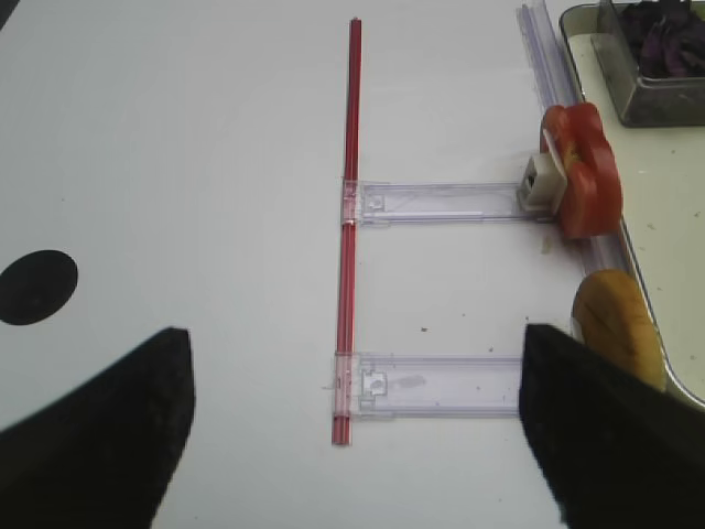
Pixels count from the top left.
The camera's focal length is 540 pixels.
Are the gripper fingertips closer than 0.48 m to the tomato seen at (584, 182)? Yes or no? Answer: Yes
